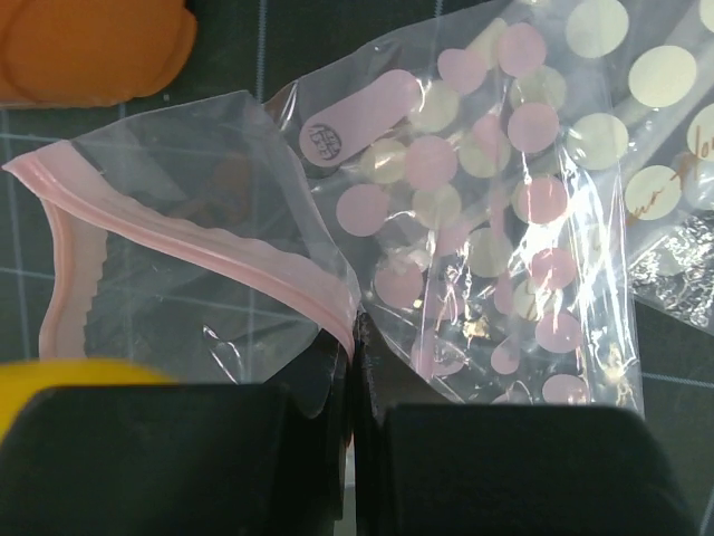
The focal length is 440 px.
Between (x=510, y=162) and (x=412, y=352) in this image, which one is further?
(x=412, y=352)

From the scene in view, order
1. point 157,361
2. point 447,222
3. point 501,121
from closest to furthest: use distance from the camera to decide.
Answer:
point 501,121 → point 447,222 → point 157,361

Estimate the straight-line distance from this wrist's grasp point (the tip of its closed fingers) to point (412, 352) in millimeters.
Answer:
143

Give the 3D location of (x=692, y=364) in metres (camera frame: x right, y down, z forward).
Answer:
(0.200, 0.058, 0.259)

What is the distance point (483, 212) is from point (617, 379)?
0.426ft

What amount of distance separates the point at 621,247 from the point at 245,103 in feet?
0.81

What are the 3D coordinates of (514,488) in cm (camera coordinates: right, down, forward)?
(1.1, 1.5, 3.0)

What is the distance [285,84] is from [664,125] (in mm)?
217

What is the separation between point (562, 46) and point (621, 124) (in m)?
0.05

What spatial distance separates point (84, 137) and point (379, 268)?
23.1cm

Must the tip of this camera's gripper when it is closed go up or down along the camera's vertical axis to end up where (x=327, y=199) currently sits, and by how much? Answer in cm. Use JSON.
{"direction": "up", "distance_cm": 6.1}

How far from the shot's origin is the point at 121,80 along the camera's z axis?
0.772 feet

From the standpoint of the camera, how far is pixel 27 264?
351mm

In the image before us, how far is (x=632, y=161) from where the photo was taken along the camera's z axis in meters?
0.24

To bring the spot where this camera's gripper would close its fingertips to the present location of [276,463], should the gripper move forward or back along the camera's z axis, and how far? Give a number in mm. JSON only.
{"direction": "back", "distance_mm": 116}

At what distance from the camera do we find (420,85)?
0.25 m

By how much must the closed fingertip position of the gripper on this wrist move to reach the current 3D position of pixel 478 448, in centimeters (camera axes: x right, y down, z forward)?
(1.1, -0.5, -11.8)

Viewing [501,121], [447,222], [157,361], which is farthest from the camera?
[157,361]

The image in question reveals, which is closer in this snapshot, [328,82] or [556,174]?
[556,174]

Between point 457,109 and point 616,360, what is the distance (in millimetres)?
176

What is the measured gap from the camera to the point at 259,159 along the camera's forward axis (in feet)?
0.94

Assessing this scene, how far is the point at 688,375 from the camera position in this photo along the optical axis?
26.1 cm

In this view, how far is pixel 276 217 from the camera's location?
0.28 m

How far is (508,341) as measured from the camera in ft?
0.90

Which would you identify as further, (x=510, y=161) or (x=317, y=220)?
(x=317, y=220)

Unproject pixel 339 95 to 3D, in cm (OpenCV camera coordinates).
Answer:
(-1.2, -10.5, 26.6)

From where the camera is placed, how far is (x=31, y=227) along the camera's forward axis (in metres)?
0.34
